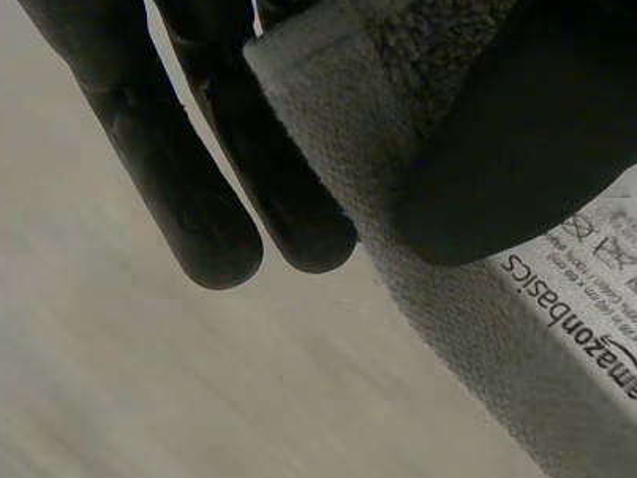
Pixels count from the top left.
From the viewpoint of this photo, the spot at pixel x=18, y=89 is 54.1cm away.
From the viewpoint of this photo, the spot at pixel x=19, y=325 is 53.6cm away.
From the viewpoint of this photo, the spot at pixel x=54, y=159 is 53.9cm away.
From the viewpoint of this photo, the spot at pixel x=429, y=420 is 52.5cm away.
